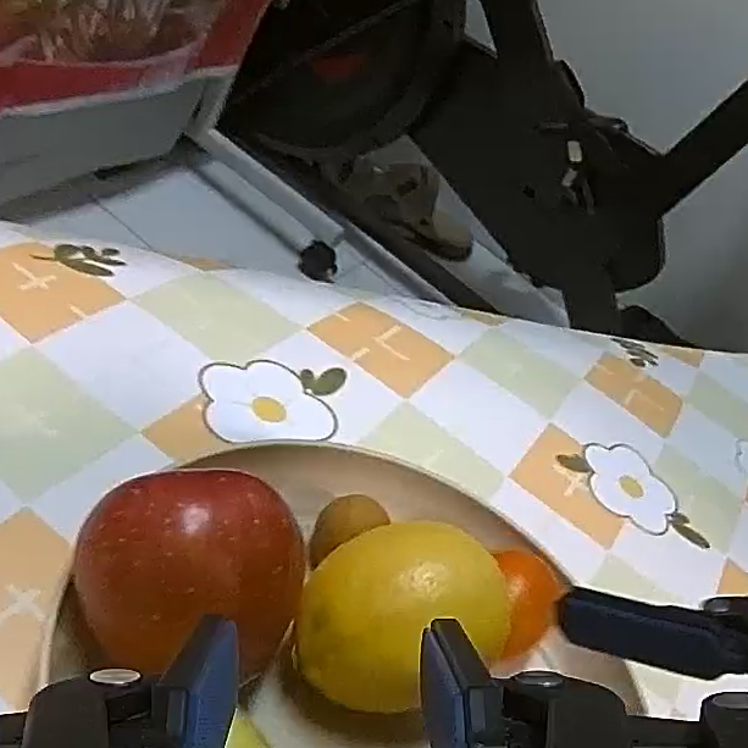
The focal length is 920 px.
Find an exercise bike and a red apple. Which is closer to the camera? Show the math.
Exercise bike: pixel (361, 57), depth ~ 124.8 cm
Red apple: pixel (172, 548), depth ~ 21.6 cm
Depths: 21.6 < 124.8
Answer: red apple
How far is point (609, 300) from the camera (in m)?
1.247
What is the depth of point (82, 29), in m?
0.951
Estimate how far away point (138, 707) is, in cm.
11.1
